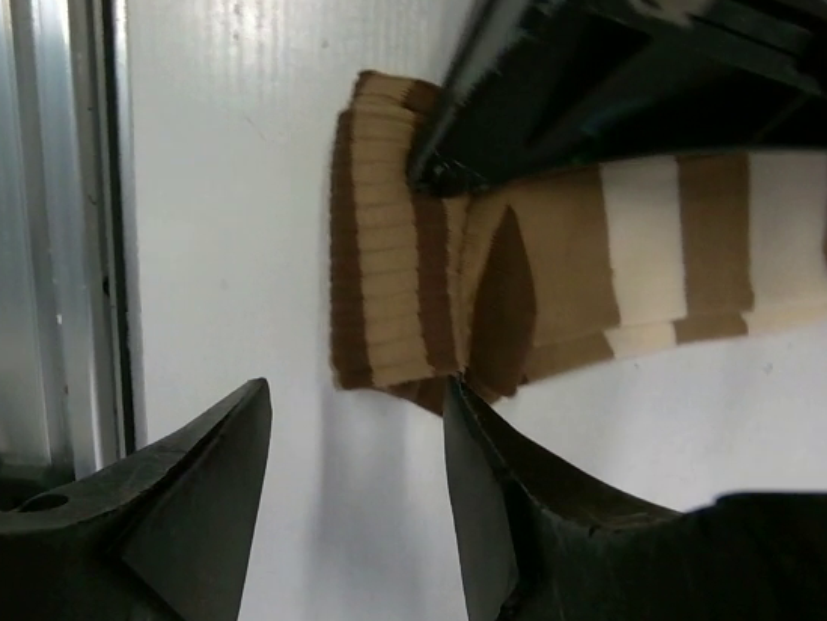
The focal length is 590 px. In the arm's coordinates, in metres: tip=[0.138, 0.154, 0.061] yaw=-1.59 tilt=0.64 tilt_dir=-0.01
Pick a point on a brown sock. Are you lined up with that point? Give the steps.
Brown sock: pixel (529, 279)
Spot straight below the gripper: (356, 378)
Gap right in the image: about 0.053 m
Gap up in the image: about 0.022 m
Image right, in the arm's axes = (cos(yaw), sin(yaw)) = (cos(-1.59), sin(-1.59)) = (-0.019, -1.000)
Image up, in the arm's axes = (-sin(yaw), cos(yaw)) = (1.000, -0.019)
Move = gap right * image right + gap up * image up = 0.053 * (-0.019, -1.000) + 0.022 * (1.000, -0.019) = (0.021, -0.053) m
Goal = tip + move = (0.138, 0.154) + (0.021, -0.053) = (0.159, 0.101) m
Distance to move = sqrt(0.021^2 + (-0.053)^2) = 0.057 m
Lined up (within 0.02 m)? 0.057 >= 0.02, so no
